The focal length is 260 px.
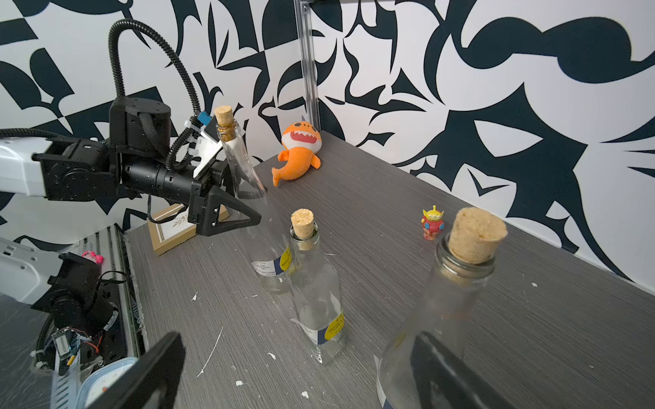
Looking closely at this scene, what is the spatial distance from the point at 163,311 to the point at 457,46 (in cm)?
76.4

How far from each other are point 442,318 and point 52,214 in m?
0.856

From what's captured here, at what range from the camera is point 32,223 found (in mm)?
549

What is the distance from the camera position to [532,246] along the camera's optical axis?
53.5cm

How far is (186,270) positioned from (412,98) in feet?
2.164

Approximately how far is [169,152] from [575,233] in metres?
0.700

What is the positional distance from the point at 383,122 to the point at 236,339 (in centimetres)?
62.6

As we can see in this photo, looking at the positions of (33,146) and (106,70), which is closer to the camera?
(33,146)

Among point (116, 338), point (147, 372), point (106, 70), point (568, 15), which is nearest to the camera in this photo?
point (147, 372)

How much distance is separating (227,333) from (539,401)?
1.505 feet

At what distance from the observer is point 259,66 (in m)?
0.743

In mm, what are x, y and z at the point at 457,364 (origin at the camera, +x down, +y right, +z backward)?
(44, 37, -80)

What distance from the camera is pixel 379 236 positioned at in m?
0.580

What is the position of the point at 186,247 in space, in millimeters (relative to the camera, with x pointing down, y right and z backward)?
(99, -350, -599)

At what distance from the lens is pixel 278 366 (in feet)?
1.327

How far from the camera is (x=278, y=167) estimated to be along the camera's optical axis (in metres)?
0.815

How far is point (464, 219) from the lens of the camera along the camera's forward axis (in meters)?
0.139

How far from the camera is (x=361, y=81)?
74.4cm

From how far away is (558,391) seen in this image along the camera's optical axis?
14.67 inches

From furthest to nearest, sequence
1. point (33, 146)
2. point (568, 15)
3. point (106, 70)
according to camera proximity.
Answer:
point (106, 70)
point (568, 15)
point (33, 146)

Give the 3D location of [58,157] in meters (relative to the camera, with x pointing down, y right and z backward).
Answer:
(-0.055, -0.336, -0.283)

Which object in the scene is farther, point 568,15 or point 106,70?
point 106,70

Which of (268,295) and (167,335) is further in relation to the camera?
(268,295)
